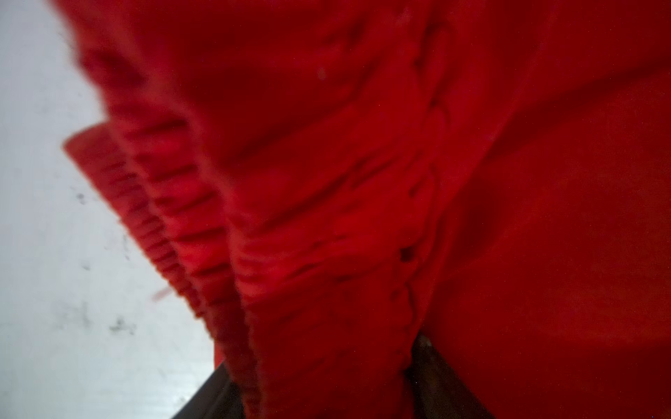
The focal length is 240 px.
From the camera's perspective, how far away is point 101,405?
10.3 cm

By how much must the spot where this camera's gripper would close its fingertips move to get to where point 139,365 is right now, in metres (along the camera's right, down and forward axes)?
(-0.084, 0.015, 0.008)

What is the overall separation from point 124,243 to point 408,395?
0.409 ft

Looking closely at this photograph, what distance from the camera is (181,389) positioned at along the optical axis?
4.01 inches

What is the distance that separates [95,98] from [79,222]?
2.00 inches

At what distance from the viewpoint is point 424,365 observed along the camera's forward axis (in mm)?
74

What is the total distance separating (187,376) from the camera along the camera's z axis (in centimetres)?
10.2

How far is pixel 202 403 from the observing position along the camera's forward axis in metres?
0.060

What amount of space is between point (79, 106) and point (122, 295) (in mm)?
79

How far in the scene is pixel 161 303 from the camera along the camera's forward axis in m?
0.102

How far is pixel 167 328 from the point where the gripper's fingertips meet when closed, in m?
0.071

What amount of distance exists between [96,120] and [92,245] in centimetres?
5.1

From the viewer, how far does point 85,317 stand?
0.103 m

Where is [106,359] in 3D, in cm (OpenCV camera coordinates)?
(-10.0, 6.3, 10.3)

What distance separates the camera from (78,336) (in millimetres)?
103

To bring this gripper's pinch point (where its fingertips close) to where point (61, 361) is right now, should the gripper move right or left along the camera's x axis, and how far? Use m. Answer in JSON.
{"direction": "left", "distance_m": 0.120}

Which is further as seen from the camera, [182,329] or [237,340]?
[182,329]

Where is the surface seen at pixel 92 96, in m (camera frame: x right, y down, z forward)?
(-0.105, -0.044, 0.101)

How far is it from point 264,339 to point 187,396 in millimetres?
77

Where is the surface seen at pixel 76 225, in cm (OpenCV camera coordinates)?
(-11.3, 0.8, 10.3)

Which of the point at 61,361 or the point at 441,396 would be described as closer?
the point at 441,396

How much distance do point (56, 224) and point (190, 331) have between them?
0.243 feet

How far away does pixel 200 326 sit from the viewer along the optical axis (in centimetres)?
10.1

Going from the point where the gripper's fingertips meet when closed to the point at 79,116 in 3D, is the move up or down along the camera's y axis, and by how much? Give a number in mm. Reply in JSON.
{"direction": "up", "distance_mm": 87}

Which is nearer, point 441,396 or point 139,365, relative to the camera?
point 441,396
